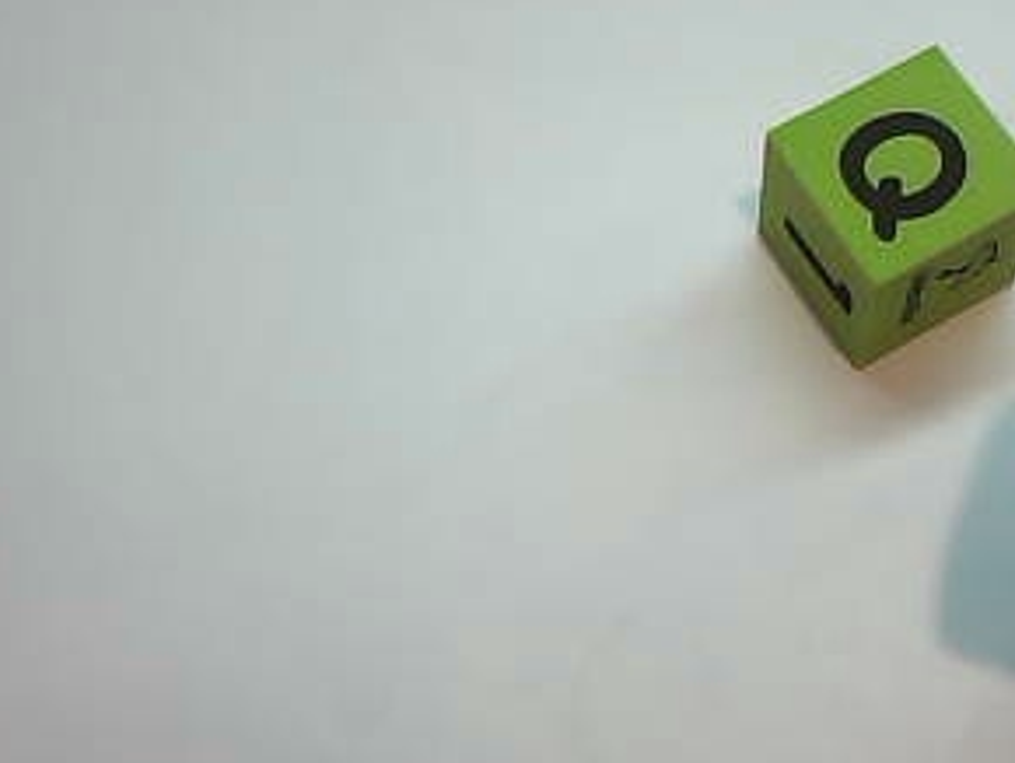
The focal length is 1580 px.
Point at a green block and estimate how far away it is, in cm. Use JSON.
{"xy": [904, 201], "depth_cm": 38.8}
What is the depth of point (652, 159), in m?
0.452
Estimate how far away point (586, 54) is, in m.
0.470
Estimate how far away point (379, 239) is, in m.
0.440
